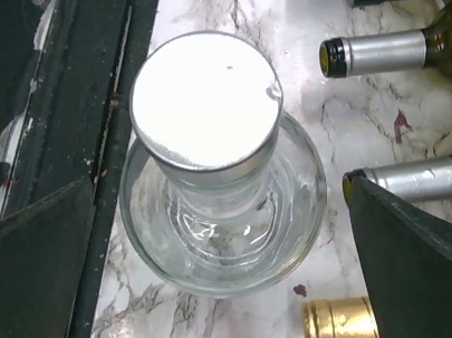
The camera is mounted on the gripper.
Q1. Suppose both were swapped for identical balls at the same spots. Which ball would appear larger, the silver cap at (207,92) or the amber gold-capped bottle at (334,322)?
A1. the silver cap

Q2. Numbering them 1 and 2 from the right in this photo, which gets number 1, the silver cap at (207,92) or the amber gold-capped bottle at (334,322)?
A2. the amber gold-capped bottle

Q3. If a gradient fades the image to black at its top edge, which of the silver cap at (207,92) or the amber gold-capped bottle at (334,322) would be dimmed more?
A3. the silver cap

Q4. Would packing the black cap at (334,64) away shrink the tally of items right of the gripper in the camera's view?
A4. yes

Q5. If the robot exchanged the positions of the silver cap at (207,92) and the black cap at (334,64), would the black cap at (334,64) appear on the right or left of the silver cap at (207,92)?
A5. left

Q6. Moving straight at a fixed speed, which of the black cap at (334,64) or the silver cap at (207,92) would take the camera fewer seconds to touch?
A6. the silver cap

